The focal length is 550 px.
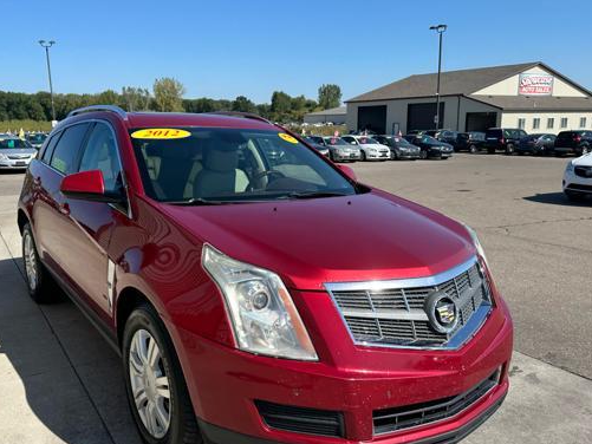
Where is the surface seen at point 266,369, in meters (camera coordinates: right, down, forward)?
(-0.12, 0.57, 2.11)

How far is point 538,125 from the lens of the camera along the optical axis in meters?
56.9

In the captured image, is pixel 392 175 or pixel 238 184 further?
pixel 392 175

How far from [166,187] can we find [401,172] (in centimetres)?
2137

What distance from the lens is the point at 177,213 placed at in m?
2.74

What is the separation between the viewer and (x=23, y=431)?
2.97 meters

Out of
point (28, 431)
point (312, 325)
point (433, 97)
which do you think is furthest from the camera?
point (433, 97)

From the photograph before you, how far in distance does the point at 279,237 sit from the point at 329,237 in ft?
0.77

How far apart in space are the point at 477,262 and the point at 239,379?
141cm

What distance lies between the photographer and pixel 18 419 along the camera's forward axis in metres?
3.09

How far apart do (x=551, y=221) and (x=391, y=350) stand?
947cm

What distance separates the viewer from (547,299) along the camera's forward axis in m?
5.57

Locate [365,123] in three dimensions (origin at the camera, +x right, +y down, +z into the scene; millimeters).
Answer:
(8745, -12387, 69656)

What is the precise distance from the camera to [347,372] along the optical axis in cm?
207

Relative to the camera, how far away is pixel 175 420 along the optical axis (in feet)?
7.99

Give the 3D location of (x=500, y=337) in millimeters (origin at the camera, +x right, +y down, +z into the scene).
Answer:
(981, 554, 2637)

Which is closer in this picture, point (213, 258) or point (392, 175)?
point (213, 258)

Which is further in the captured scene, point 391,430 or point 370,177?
point 370,177

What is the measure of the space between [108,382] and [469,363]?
2.37 metres

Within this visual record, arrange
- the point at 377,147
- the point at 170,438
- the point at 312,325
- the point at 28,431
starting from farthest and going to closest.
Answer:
1. the point at 377,147
2. the point at 28,431
3. the point at 170,438
4. the point at 312,325

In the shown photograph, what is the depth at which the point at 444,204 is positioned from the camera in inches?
517

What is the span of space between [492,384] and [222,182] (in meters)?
1.87

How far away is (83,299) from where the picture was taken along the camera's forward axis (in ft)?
12.1
